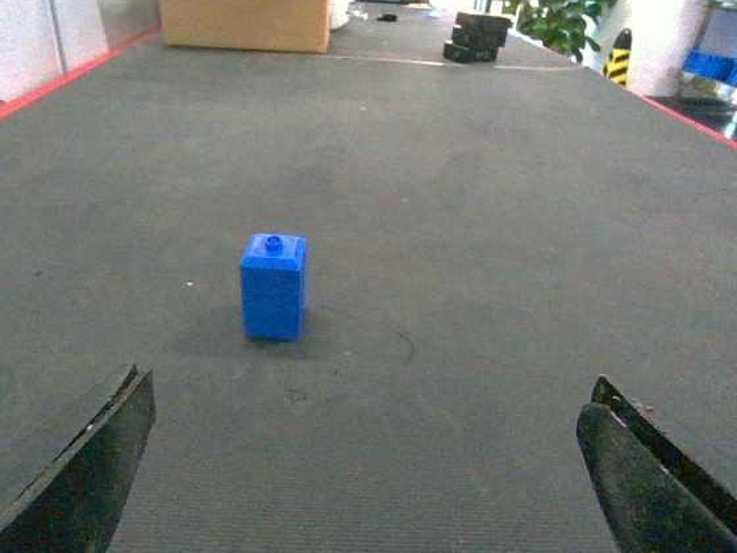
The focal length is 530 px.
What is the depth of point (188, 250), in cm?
53.9
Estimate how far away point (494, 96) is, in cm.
114.9
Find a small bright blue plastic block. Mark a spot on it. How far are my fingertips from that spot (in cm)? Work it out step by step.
Where the fingertips would meet: at (372, 369), depth ~ 10.0 cm
Small bright blue plastic block: at (273, 263), depth ~ 39.1 cm
Ahead = object depth - fingertip depth = 39.1 - 10.0 = 29.1 cm
Right of the fingertips ~ -4.8 cm
Down from the fingertips ~ -1.2 cm
Straight-line distance = sqrt(ahead**2 + right**2 + down**2) = sqrt(29.1**2 + (-4.8)**2 + (-1.2)**2) = 29.5 cm
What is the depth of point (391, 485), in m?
0.317
